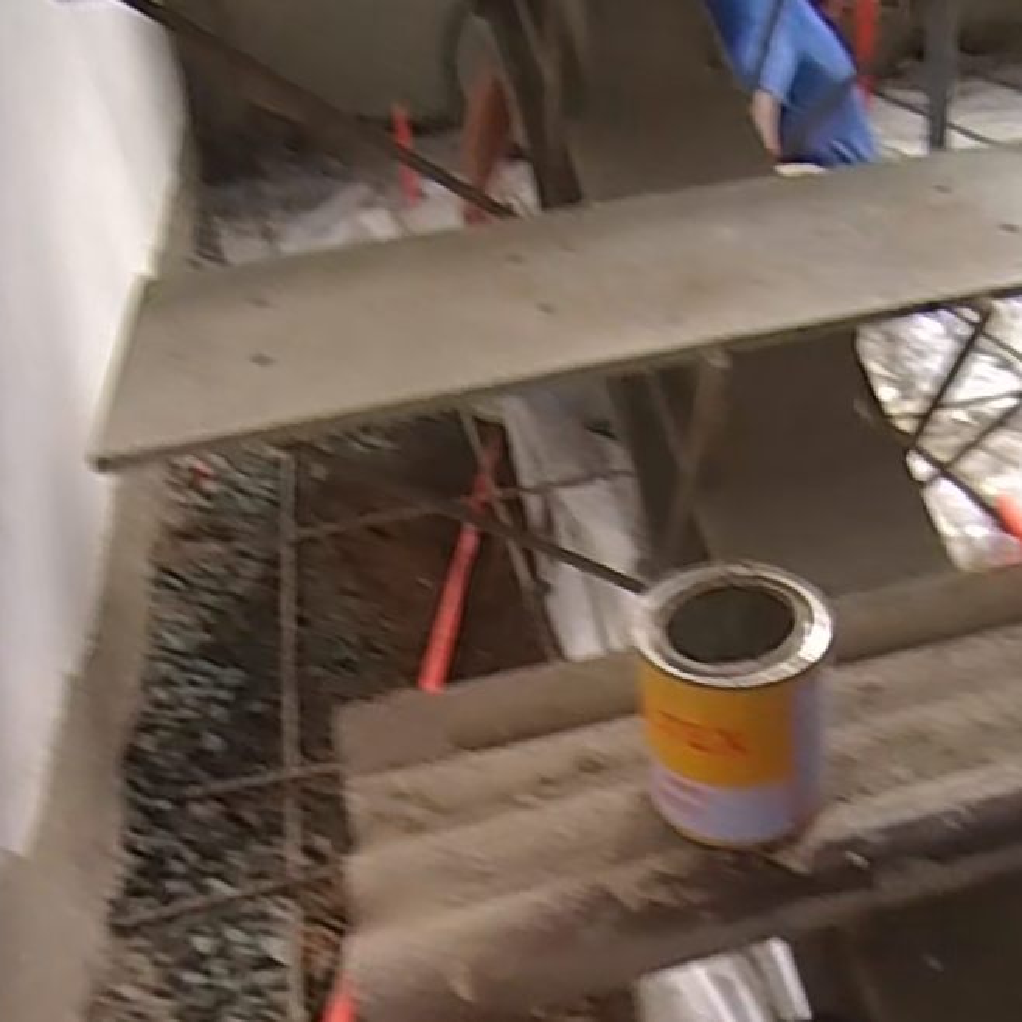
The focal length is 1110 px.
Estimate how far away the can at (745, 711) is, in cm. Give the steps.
Endpoints: (736, 561), (736, 850)
True size ≈ 13.0 cm
Size in the image = 850 − 561 = 289 px
Distance from the camera = focal length × true size / size in the image = 1110 × 13.0 / 289 = 49.9 cm
